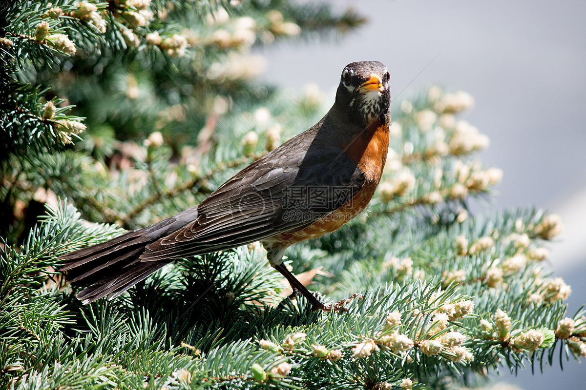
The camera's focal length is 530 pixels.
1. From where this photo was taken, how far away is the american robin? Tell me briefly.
0.320 meters, roughly.
